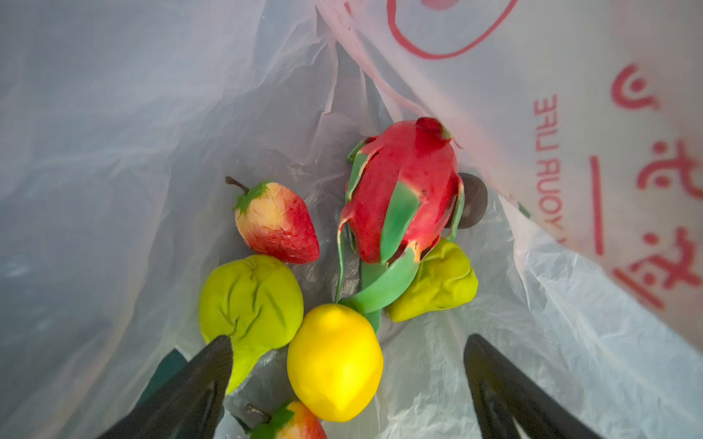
- Suppose the yellow lemon near [334, 365] and the dark round fruit near [471, 199] switched positions. On which side of the yellow lemon near [334, 365] would the dark round fruit near [471, 199] then be, right or left?
- Left.
- To keep a tool well away from the yellow lemon near [334, 365], on which side of the dark round fruit near [471, 199] should it wait, right or left in the image?
- Right.
- To make the dark round fruit near [471, 199] as far from the camera as the yellow lemon near [334, 365], which way would the dark round fruit near [471, 199] need to move, away from the camera or toward the camera?
- Toward the camera.
- A horizontal line sweeps up the photo from the bottom edge. Which of the dark round fruit near [471, 199] or the yellow lemon near [334, 365] does it touch first?
- The yellow lemon.
